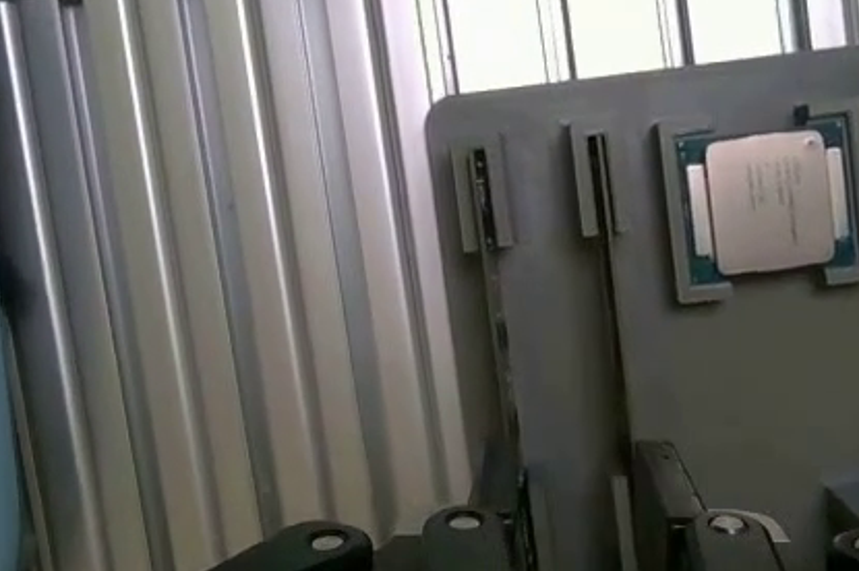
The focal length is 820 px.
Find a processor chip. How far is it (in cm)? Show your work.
Pixel: (768, 185)
Opposite edges: (763, 134), (779, 270)
Apparent span = sqrt((779 - 763)**2 + (270 - 134)**2) = 137 px
Physical span ~ 4.3 cm
Depth = focal length * physical span / apparent span = 820 * 4.3 / 137 = 25.7 cm
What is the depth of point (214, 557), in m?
0.279
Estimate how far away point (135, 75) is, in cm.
27.5
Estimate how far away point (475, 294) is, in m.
0.274
